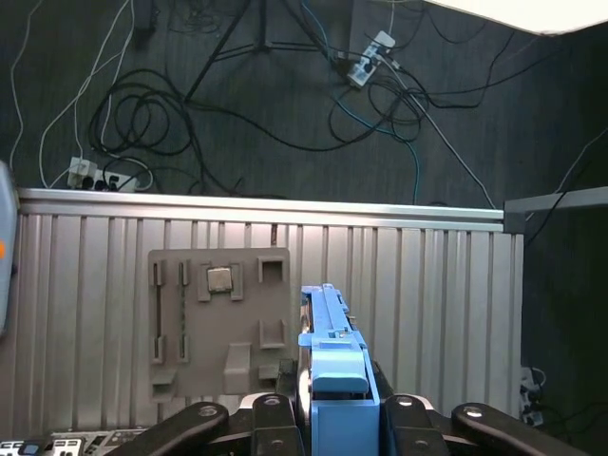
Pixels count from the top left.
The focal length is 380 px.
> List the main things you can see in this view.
Gripper, ribbed table, grey fixture, small chip, cables, power strips
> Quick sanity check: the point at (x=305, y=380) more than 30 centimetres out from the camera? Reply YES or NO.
NO.
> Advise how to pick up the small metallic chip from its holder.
Grip its edges gently and lift straight up
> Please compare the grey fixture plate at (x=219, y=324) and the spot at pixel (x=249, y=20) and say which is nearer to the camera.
The grey fixture plate at (x=219, y=324).
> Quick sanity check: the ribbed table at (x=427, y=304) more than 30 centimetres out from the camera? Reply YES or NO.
YES.
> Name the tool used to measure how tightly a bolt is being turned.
A torque wrench
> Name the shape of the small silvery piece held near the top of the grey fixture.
Square
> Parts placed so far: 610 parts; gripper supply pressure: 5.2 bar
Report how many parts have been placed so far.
So far, 610 parts have been placed.
